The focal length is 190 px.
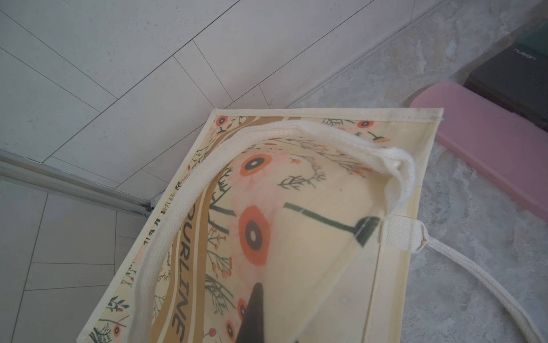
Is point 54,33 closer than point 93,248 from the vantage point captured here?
Yes

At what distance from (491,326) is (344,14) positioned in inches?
17.48

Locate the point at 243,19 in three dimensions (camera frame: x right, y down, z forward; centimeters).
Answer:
(-3.5, -22.1, 28.2)

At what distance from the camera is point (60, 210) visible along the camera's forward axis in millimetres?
338

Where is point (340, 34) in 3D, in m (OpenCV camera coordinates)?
(0.135, -0.249, 0.350)

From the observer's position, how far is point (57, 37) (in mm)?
228

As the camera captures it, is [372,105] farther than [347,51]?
No

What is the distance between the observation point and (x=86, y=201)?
14.98 inches

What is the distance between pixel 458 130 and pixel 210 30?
0.384m

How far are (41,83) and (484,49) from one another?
2.146ft

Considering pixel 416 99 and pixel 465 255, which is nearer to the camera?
pixel 465 255

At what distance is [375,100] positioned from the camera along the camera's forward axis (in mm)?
346

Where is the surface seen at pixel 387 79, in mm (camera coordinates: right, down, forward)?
(222, -171, 351)

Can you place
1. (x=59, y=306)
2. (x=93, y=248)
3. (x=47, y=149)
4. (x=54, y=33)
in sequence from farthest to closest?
(x=93, y=248) → (x=47, y=149) → (x=59, y=306) → (x=54, y=33)

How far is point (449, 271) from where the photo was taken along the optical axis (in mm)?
233

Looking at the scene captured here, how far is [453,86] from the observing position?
0.303 meters

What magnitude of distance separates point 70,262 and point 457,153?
0.623 m

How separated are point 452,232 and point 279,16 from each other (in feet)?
1.227

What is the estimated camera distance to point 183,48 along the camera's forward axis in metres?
0.281

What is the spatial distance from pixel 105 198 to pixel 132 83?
252mm

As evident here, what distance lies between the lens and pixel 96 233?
373mm

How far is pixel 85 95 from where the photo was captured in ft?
0.917

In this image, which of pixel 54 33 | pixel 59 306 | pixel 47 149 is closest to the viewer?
pixel 54 33
